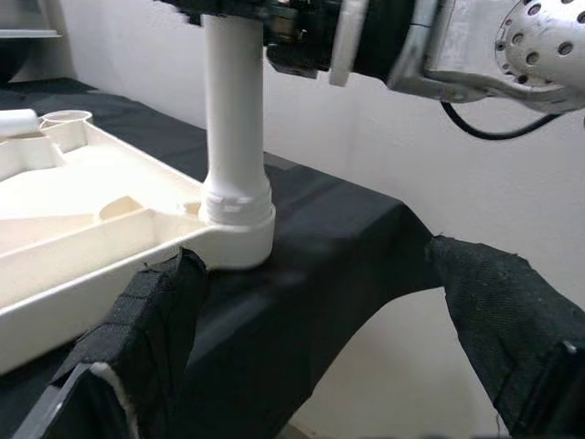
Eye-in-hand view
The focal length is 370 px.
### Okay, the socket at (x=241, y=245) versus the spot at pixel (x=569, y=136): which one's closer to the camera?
The socket at (x=241, y=245)

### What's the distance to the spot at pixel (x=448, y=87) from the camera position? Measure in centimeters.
Around 18 centimeters

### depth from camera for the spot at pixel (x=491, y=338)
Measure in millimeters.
Around 77 millimeters

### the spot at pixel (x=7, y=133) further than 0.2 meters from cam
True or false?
True

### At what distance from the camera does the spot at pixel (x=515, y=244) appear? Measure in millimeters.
Around 397 millimeters

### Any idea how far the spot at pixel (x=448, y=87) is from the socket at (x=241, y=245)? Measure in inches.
Around 7 inches

